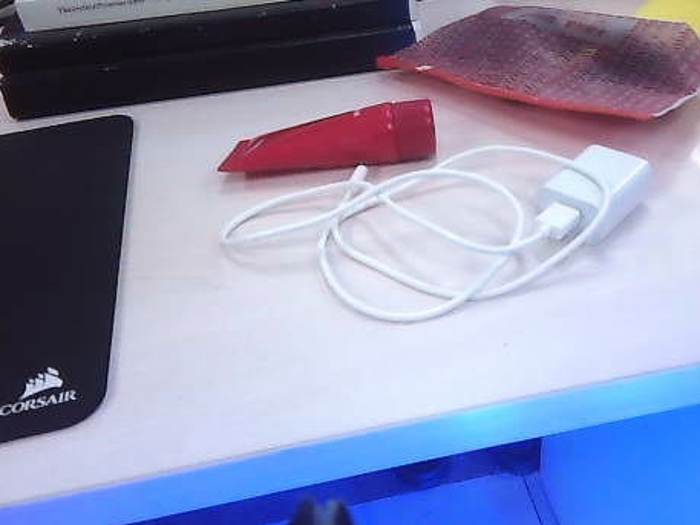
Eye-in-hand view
What is the depth value of the point at (94, 409)? Give it in cm. Return JSON.
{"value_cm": 28.0}
Is the distance from the camera to the point at (657, 339) greater than the distance to the point at (327, 158)? Return JSON.
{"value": false}
Which is nearer to us in this shot, the point at (120, 80) or the point at (23, 450)? Return JSON.
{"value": "point at (23, 450)"}
Depth to the point at (659, 244), please. Give it in cm. Return JSON.
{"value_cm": 31.8}
How far does the camera sit from the point at (302, 352)? Give it in cm. Return JSON.
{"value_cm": 29.2}
